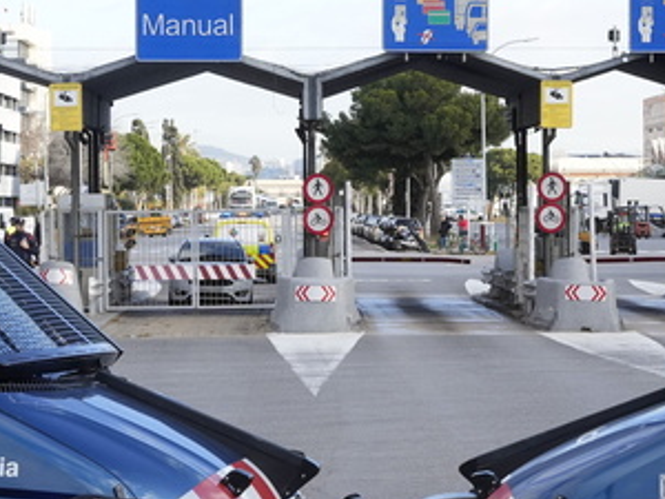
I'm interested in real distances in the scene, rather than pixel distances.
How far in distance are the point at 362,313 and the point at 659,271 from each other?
85.2ft

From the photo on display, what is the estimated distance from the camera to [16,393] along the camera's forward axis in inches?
246

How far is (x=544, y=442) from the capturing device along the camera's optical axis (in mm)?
6786

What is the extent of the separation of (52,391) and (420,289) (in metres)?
44.9

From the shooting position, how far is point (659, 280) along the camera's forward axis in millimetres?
56274

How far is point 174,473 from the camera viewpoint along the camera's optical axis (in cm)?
608

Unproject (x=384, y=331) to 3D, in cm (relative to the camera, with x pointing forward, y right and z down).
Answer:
(3408, 85, 134)

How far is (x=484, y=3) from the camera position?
125ft

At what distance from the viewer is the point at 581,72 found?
39.2m

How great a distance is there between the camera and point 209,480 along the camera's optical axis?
616 centimetres

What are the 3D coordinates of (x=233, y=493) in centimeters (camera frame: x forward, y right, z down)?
(620, -29, 73)

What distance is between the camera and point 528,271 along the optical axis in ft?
130

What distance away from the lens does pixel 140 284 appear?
41744 mm

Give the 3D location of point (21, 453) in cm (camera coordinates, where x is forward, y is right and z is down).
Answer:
(599, -90, 59)
